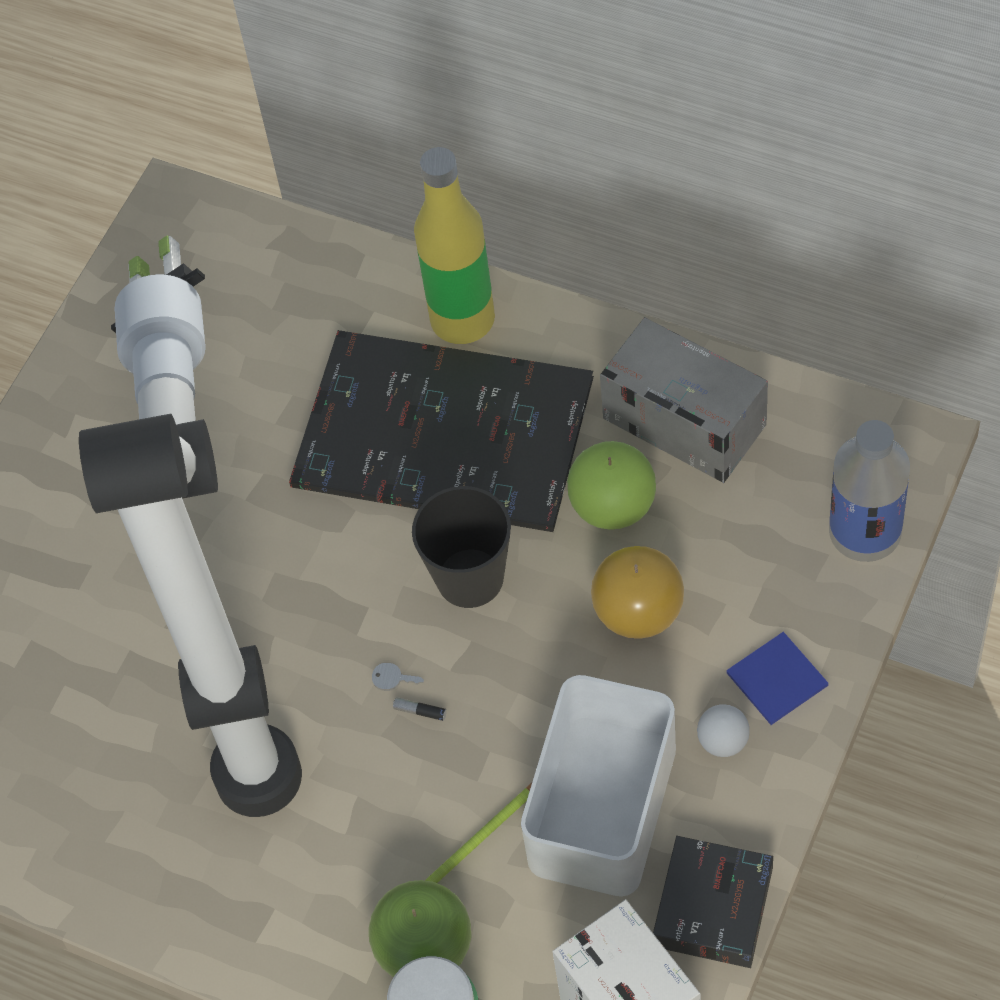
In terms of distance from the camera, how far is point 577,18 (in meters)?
2.29

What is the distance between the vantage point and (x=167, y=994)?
294.0 centimetres

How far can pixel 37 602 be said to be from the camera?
7.128 feet

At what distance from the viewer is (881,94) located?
86.41 inches

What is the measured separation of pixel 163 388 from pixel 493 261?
2.878ft

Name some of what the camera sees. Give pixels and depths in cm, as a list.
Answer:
- cup [464, 543]: 215.5 cm
- bin [599, 785]: 204.3 cm

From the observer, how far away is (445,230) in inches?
84.23

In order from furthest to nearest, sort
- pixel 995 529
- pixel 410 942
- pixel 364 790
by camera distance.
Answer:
pixel 995 529, pixel 364 790, pixel 410 942

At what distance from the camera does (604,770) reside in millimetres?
2049

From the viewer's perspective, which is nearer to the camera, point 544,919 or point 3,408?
point 544,919

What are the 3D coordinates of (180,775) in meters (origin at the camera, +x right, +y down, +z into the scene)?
(-0.266, 0.230, 2.079)

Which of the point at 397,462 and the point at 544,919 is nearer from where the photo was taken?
the point at 544,919

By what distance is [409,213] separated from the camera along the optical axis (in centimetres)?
268.8

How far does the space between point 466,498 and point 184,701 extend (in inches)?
13.25

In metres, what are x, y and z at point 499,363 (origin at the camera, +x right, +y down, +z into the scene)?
(0.000, -0.123, 2.249)

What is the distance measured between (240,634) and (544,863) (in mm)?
351

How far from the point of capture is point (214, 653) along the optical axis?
6.000ft

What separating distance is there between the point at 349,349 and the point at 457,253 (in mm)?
169
